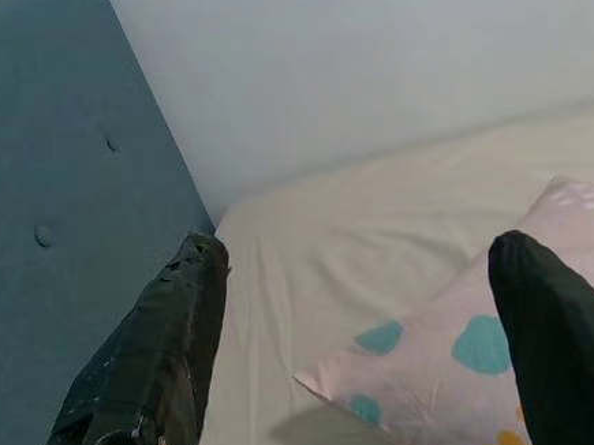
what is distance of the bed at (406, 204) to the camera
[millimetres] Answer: 814
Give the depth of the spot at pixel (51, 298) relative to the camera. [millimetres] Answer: 495
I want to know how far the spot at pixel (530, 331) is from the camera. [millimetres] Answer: 90
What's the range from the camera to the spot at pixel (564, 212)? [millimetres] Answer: 496
